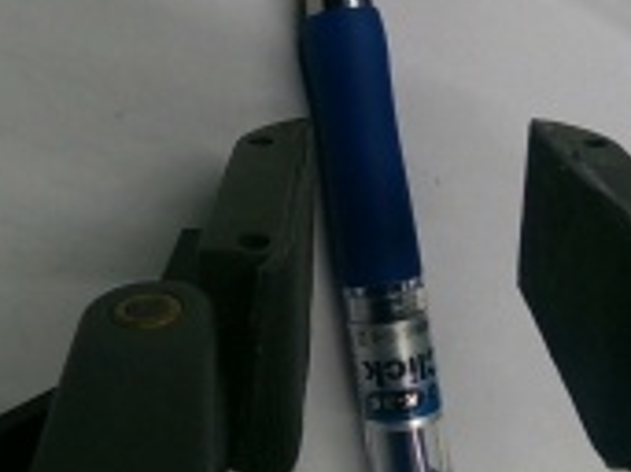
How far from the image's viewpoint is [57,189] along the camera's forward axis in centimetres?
10.1

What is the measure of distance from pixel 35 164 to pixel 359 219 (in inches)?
1.59

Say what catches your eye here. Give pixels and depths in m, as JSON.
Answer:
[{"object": "blue pen", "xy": [378, 237], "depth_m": 0.100}]

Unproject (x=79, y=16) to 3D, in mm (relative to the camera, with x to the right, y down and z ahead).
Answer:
(-30, -28, 102)

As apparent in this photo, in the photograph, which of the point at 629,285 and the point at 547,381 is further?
the point at 547,381

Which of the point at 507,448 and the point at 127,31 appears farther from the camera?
the point at 507,448

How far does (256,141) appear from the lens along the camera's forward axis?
0.102 meters

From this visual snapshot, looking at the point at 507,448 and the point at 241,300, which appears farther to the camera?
the point at 507,448

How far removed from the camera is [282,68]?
11.3 cm

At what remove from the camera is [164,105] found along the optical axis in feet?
0.353

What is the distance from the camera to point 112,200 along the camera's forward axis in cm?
10.4

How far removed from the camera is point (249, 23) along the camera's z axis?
0.373ft

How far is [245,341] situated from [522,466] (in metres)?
0.084

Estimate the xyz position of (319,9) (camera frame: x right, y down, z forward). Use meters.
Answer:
(0.001, -0.032, 0.112)

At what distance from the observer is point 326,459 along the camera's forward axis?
0.119m

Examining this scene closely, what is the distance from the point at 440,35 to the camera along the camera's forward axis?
0.131 metres

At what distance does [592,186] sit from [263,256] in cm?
3.7

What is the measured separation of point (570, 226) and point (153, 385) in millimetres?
51
